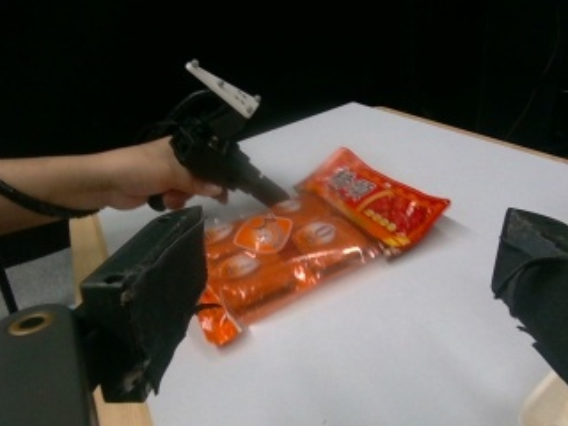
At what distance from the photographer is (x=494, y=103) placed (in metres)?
1.47

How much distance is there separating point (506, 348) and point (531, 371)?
0.02 m

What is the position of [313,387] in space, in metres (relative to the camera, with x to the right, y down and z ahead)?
(0.020, 0.119, 0.261)

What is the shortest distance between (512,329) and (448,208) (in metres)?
0.17

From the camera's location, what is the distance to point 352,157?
0.45 metres

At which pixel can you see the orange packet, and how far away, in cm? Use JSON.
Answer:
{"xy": [281, 258], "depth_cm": 35.7}

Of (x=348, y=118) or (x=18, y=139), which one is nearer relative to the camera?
(x=348, y=118)

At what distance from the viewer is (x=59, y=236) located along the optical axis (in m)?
1.42

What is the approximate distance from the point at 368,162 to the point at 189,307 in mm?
470

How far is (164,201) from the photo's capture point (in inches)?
16.90

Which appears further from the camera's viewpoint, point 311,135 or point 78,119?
point 78,119

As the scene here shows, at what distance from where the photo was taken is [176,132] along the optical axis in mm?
392

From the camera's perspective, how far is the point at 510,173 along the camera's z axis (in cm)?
44.3

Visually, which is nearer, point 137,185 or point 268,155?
point 137,185

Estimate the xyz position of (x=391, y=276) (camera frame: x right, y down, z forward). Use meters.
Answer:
(0.095, 0.056, 0.336)

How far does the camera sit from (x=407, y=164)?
0.51 metres

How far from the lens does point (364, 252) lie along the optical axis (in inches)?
14.07

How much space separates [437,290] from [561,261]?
0.856ft
